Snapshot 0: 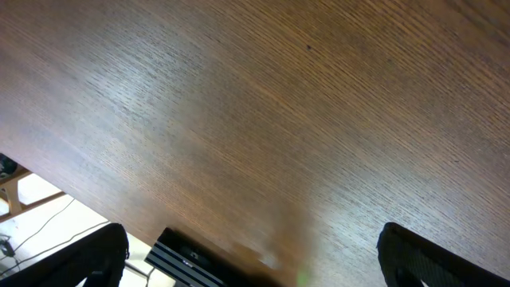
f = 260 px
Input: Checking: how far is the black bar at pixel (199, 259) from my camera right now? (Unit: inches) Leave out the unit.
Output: 12.4
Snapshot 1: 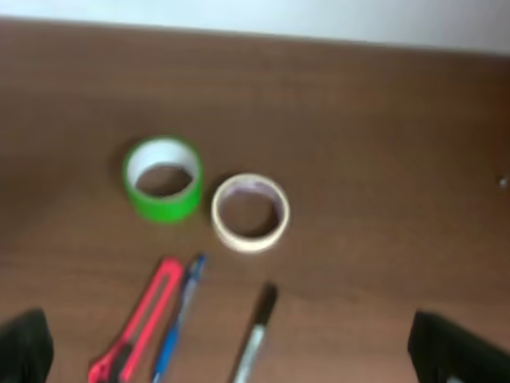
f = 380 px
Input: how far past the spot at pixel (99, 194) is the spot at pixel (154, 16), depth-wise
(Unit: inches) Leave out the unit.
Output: 4.9
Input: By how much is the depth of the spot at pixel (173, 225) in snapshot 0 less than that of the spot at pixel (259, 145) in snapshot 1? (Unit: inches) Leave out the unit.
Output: 8.2
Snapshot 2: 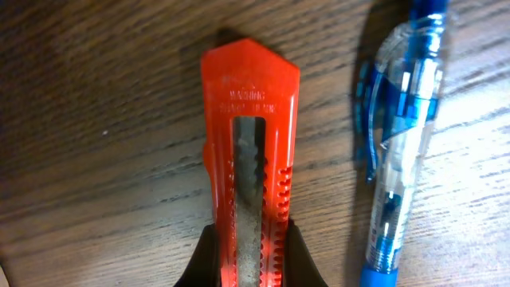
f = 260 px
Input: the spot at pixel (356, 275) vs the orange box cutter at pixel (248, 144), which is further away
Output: spot at pixel (356, 275)
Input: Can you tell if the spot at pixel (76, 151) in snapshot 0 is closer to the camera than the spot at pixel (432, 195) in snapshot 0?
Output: No.
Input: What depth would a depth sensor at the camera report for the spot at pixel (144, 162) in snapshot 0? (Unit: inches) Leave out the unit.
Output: 10.6
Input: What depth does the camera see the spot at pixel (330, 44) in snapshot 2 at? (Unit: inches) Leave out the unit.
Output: 2.6
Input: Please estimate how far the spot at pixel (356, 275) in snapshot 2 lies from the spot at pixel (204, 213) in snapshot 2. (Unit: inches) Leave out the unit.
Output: 2.6
